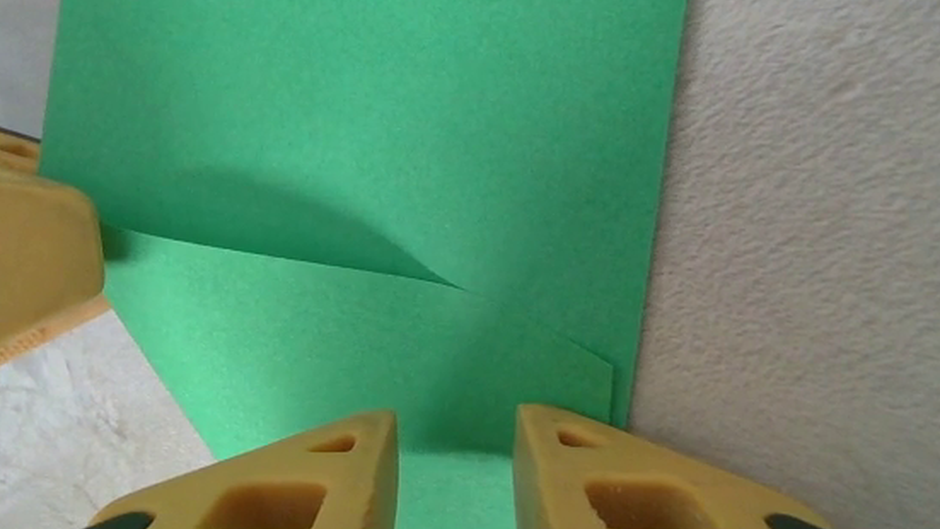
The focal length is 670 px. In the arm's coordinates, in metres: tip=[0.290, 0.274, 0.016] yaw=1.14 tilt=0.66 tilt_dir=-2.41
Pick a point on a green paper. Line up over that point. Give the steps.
Green paper: pixel (369, 29)
Where the gripper would land: (476, 424)
Gap right in the image: about -0.017 m
Gap up in the image: about 0.055 m
Image right, in the arm's axes = (cos(yaw), sin(yaw)) = (cos(1.14), sin(1.14)) = (0.418, 0.909)
Image up, in the arm's axes = (-sin(yaw), cos(yaw)) = (-0.909, 0.418)
Move = gap right * image right + gap up * image up = -0.017 * (0.418, 0.909) + 0.055 * (-0.909, 0.418) = (-0.057, 0.008) m
Goal = tip + move = (0.290, 0.274) + (-0.057, 0.008) = (0.233, 0.282) m
Distance to move = sqrt((-0.057)^2 + 0.008^2) = 0.058 m
Lined up before the move (within 0.02 m)? 0.058 >= 0.02, so no
